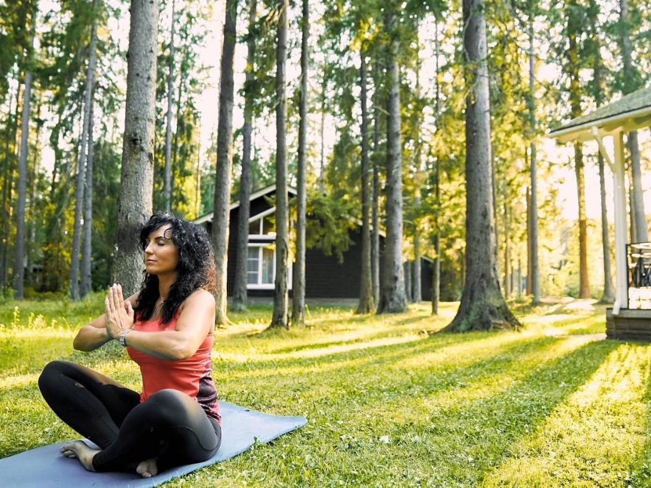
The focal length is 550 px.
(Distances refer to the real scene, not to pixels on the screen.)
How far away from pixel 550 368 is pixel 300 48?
916cm

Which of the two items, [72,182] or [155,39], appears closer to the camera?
[155,39]

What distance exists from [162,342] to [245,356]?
559 centimetres

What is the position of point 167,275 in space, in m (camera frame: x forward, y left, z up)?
(3.41, 0.97, -0.19)

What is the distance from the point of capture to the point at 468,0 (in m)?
12.3

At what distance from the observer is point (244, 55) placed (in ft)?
51.2

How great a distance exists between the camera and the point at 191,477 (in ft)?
10.3

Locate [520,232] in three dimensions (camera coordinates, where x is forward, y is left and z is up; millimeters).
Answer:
(32546, -11710, 691)

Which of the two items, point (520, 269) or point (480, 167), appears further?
point (520, 269)

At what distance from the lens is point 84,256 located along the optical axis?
2202 cm

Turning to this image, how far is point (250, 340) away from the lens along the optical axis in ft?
33.4

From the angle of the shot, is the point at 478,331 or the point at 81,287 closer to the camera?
the point at 478,331

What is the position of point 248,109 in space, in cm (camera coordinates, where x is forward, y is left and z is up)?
(1296, 181, 316)

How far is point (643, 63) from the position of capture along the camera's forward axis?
1919 cm

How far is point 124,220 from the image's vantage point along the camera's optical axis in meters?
7.31

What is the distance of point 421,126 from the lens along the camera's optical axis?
19228 mm

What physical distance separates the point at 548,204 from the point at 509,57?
14.0m

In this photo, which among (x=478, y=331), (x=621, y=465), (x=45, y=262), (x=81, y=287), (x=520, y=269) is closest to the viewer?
(x=621, y=465)

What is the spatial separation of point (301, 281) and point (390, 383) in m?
6.42

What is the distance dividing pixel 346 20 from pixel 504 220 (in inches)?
737

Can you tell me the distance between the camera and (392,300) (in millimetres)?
17255

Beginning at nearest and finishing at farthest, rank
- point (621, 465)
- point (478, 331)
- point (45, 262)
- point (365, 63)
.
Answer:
1. point (621, 465)
2. point (478, 331)
3. point (365, 63)
4. point (45, 262)

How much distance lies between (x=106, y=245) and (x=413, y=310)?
15.9m
